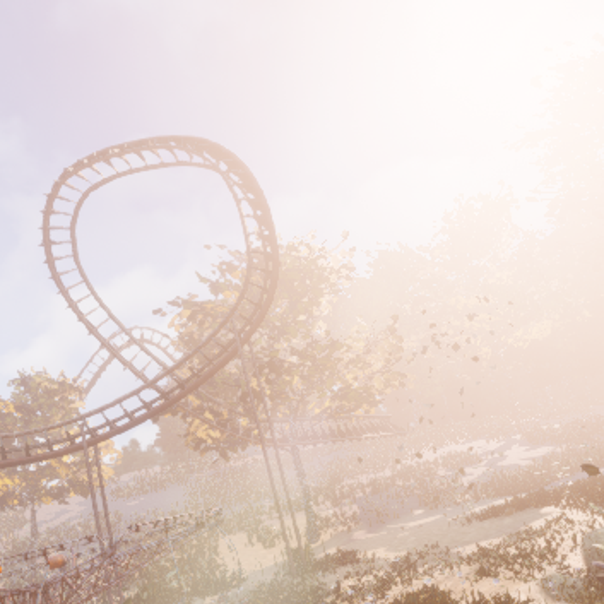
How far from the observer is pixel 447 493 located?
37.4 m

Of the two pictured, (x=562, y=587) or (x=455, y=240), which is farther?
(x=455, y=240)

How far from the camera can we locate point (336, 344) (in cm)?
3232

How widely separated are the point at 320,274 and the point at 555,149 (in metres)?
43.1

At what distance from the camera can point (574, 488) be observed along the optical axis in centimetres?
2329

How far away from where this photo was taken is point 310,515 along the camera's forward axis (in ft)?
112

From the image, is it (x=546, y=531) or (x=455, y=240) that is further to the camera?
(x=455, y=240)

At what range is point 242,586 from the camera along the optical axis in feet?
84.3

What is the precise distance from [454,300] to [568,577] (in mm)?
45977

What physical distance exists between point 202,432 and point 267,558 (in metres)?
8.86

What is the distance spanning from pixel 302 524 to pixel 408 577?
72.9 feet

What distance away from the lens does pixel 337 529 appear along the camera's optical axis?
35.1 metres

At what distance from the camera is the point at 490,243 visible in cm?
6205

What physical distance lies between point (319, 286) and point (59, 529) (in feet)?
138

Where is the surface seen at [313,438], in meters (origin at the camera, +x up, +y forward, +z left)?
(-9.96, 38.24, -0.94)

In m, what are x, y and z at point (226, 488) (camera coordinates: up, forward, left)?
(-20.74, 58.61, 8.15)

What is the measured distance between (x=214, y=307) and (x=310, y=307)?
6423 millimetres

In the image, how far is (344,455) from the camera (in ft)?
245

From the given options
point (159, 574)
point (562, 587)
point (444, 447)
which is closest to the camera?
point (562, 587)

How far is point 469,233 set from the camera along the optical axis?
61.0 m

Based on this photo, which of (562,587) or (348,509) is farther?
(348,509)

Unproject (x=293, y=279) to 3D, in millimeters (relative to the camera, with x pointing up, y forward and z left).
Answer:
(1234, 37070, 450)

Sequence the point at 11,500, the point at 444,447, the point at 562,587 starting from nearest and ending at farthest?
the point at 562,587 < the point at 11,500 < the point at 444,447
